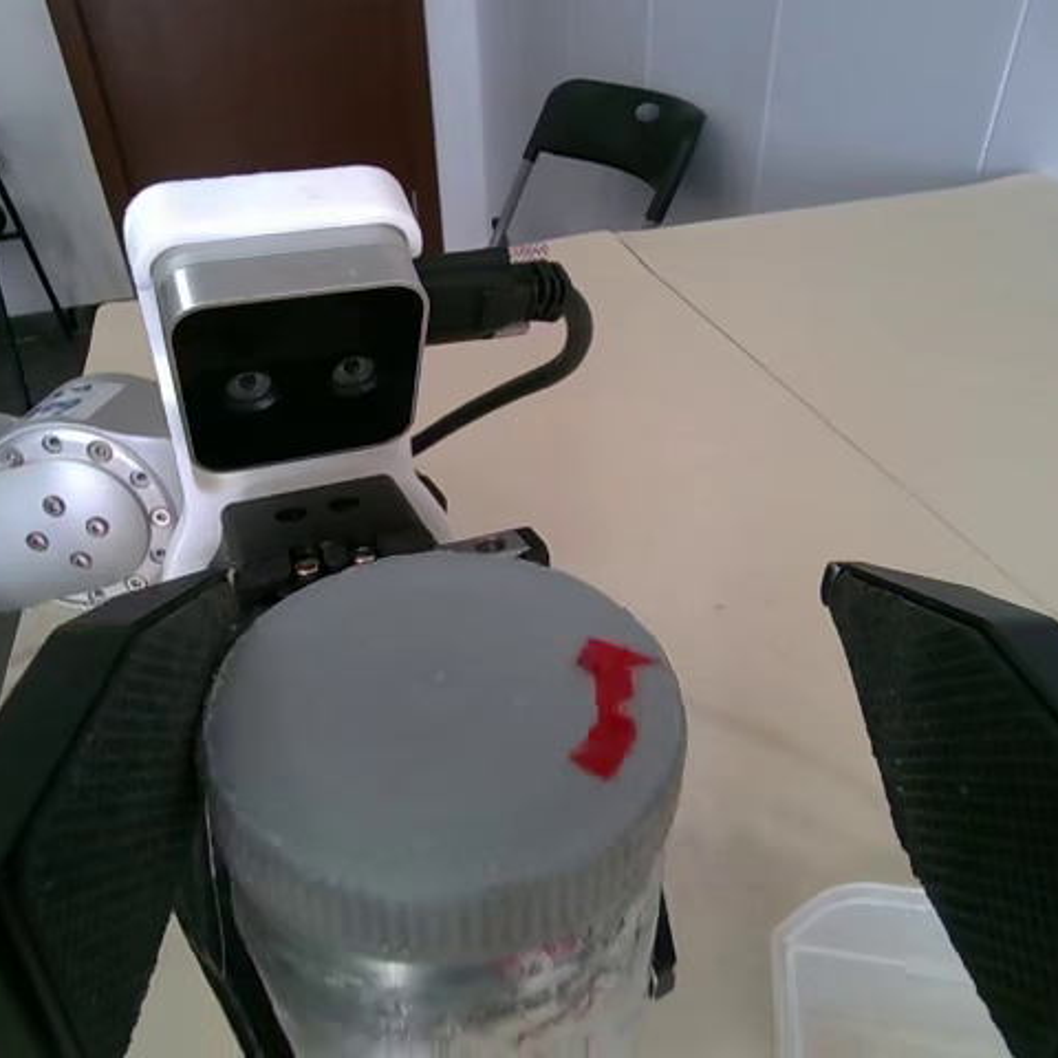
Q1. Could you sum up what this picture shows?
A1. A clear jar with a grey lid and a red mark sits between black gripper fingers, with a second robot arm carrying a camera behind it and a pale table stretching towards a wall and a brown door.

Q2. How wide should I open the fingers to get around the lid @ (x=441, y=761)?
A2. 4.3 cm

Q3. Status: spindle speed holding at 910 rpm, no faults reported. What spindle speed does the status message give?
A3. The spindle speed is 910 rpm.

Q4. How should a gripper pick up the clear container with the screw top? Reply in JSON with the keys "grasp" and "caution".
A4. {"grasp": "close the fingers evenly around the sides and keep it upright", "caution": "avoid squeezing too hard or twisting the top loose"}

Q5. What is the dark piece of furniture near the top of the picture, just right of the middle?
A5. A folding chair

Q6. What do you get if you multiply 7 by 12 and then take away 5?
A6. You get 79.

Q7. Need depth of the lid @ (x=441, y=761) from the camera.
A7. 7.6 cm

